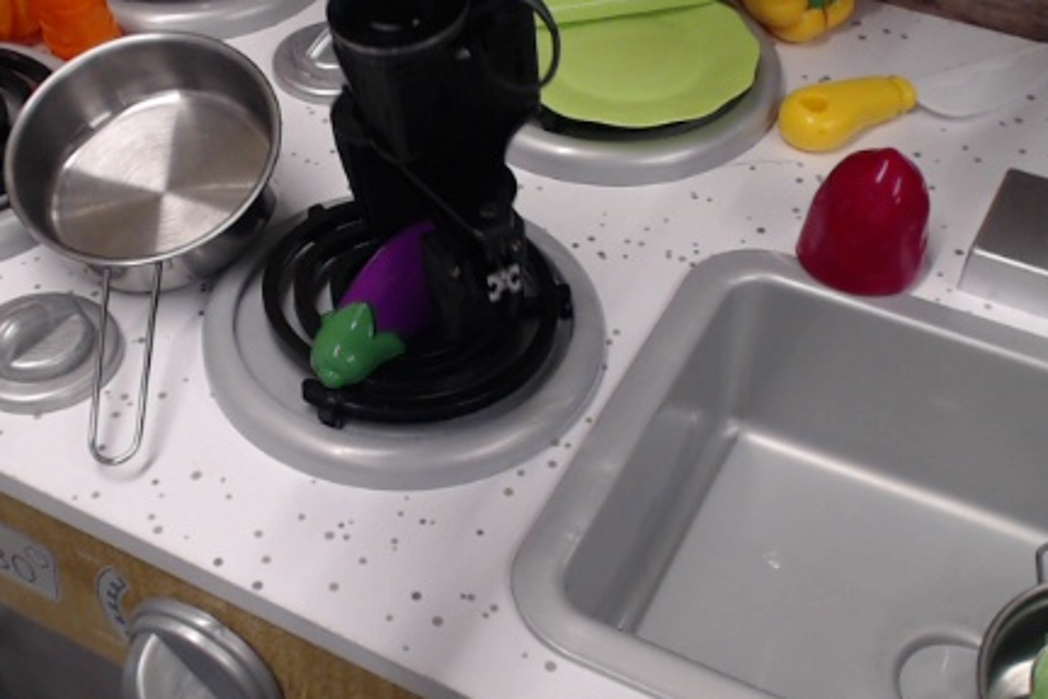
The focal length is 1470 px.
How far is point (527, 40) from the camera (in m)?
0.411
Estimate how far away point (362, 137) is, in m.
0.464
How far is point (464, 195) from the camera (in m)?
0.412
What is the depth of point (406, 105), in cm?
40.7
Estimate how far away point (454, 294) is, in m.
0.428
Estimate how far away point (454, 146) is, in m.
0.425
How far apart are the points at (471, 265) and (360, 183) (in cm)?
6.9
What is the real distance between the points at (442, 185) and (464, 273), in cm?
2.6
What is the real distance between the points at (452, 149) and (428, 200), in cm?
2.1
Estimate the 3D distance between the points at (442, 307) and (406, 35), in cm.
8.7
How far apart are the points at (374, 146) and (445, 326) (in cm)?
5.9
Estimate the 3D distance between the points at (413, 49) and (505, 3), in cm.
3.1
